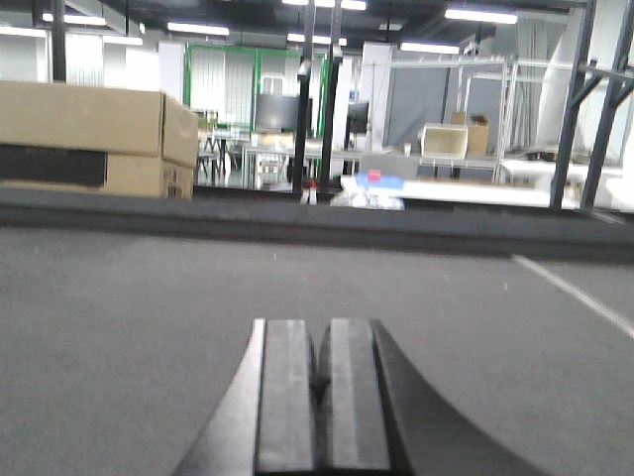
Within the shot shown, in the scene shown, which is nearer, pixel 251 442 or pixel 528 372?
pixel 251 442

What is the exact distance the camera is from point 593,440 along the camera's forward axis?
0.404m

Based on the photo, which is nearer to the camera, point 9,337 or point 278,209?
point 9,337

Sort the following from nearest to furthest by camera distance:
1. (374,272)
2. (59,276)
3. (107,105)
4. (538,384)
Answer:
(538,384), (59,276), (374,272), (107,105)

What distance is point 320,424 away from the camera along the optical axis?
0.082 meters

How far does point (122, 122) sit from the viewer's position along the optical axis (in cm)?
97.1

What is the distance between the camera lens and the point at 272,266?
82.1 centimetres

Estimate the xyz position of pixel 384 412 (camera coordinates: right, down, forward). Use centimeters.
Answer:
(1.2, 3.3, 8.5)

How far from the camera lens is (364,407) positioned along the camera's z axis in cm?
8.6

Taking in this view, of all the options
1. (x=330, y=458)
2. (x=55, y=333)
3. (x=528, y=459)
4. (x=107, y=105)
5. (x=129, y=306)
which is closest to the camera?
(x=330, y=458)

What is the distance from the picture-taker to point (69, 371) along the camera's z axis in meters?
0.457

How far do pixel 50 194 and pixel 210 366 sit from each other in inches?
26.08

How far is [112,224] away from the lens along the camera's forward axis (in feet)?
3.213

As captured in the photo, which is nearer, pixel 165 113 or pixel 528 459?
pixel 528 459

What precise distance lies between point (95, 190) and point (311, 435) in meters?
1.013

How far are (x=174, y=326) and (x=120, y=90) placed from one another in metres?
0.609

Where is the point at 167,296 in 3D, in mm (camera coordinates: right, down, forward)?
(-200, 100, 658)

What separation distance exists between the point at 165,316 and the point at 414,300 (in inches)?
13.36

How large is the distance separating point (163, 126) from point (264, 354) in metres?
0.958

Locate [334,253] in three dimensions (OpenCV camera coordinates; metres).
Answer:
(0.033, 0.060, 0.919)

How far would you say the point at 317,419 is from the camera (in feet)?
0.272

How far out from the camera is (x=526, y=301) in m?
0.728

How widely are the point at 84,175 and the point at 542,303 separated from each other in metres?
0.863
